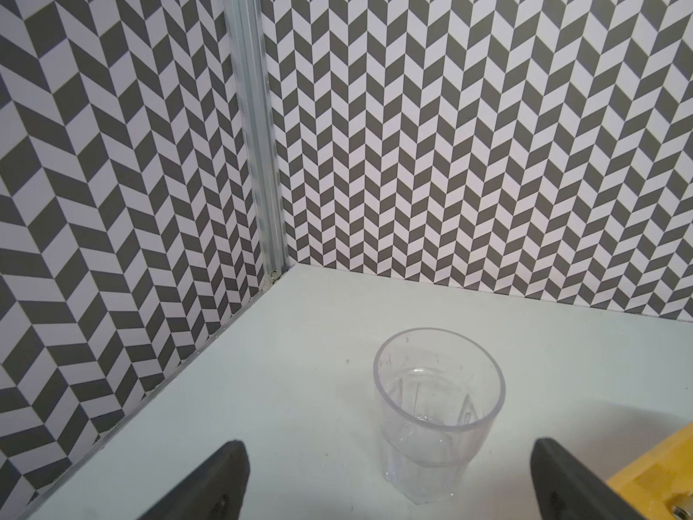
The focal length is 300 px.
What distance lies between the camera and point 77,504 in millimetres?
209

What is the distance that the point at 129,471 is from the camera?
22.5cm

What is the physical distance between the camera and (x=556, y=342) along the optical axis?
34.6 centimetres

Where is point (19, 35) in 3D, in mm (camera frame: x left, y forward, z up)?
(225, 224, 144)

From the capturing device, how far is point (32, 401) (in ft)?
0.81

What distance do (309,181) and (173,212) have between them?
0.20 m

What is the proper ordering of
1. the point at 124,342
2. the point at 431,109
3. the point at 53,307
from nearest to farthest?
1. the point at 53,307
2. the point at 124,342
3. the point at 431,109

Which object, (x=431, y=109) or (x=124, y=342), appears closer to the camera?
(x=124, y=342)

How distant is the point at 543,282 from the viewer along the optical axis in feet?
1.46

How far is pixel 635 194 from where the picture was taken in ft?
1.21

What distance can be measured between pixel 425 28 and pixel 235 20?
0.796ft

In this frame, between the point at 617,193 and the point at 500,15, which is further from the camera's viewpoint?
the point at 617,193

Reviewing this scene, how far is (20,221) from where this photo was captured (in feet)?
0.76

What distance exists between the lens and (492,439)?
0.23 metres

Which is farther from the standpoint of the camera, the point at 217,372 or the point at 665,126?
the point at 665,126

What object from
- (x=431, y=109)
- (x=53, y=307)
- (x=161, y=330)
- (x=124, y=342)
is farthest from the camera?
(x=431, y=109)

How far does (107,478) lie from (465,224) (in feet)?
1.52

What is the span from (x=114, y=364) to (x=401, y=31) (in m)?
0.48

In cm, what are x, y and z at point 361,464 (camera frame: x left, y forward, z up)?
(-1.2, 21.9, -14.6)

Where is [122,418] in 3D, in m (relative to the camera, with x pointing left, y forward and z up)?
(0.236, 0.320, -0.157)

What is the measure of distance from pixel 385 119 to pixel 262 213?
24.3 centimetres

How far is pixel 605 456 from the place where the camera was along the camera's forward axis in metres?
0.22
